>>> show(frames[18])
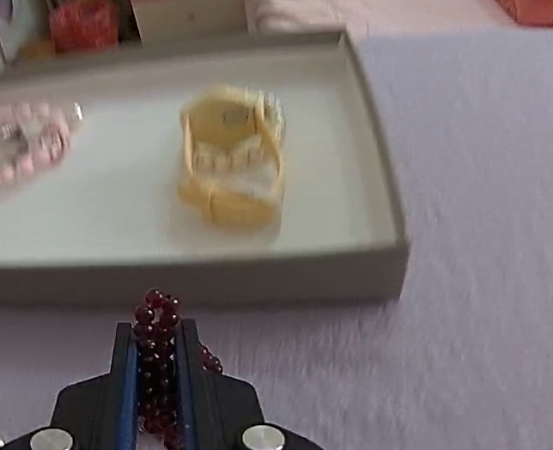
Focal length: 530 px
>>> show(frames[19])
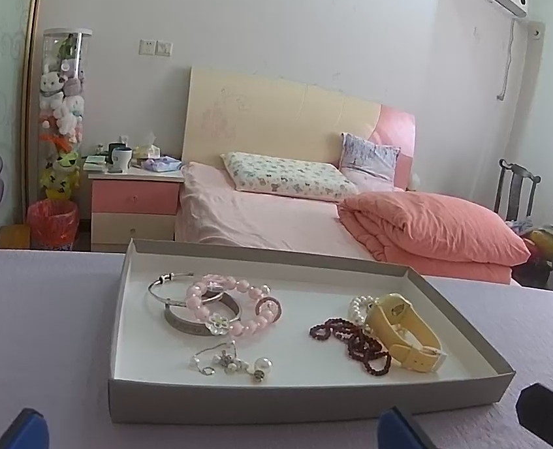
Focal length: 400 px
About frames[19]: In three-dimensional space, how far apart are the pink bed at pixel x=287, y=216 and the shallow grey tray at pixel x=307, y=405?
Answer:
57.3 in.
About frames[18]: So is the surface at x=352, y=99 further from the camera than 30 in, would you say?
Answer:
Nope.
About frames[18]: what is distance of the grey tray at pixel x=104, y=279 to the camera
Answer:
8.5 in.
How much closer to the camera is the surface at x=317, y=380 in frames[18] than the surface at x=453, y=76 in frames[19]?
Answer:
95.7 in.
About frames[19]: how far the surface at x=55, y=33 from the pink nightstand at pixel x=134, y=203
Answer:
40.1 in.
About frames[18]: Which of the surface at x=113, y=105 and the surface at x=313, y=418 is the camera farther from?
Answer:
The surface at x=113, y=105.
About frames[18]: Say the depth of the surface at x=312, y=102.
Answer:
13.4 in.
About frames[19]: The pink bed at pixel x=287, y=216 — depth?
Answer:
66.1 in.
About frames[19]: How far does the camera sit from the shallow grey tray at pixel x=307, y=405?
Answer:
9.1 in.
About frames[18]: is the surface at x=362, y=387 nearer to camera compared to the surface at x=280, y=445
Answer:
Nope.
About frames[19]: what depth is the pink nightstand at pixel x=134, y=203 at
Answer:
74.4 in.
